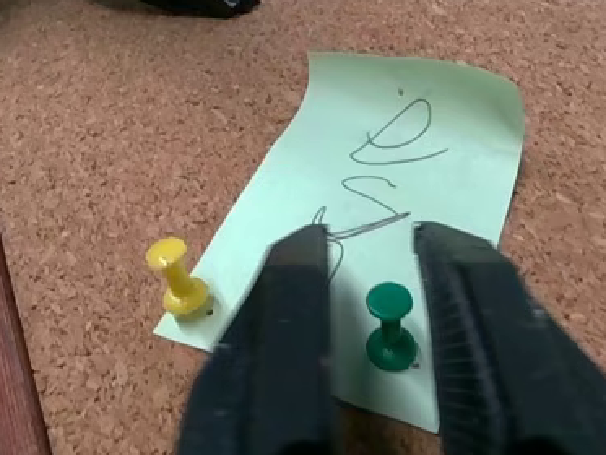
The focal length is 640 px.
What is the depth value of the green pushpin at <389, 319> (inches)? 3.6
What is the depth value of the yellow pushpin at <174, 277> (inches)? 4.0
What is the depth value of point <189, 314> (inches)? 4.3
What is the depth value of point <114, 377> (inches)? 4.2
What is the depth value of point <223, 21> (inches)? 6.9
What is the depth value of point <332, 138> (inches)? 5.4
Which is farther from the spot the photo was taken from, point <379, 150> or point <75, 452>? point <379, 150>
depth of point <562, 99>
Measure in inches. 5.4
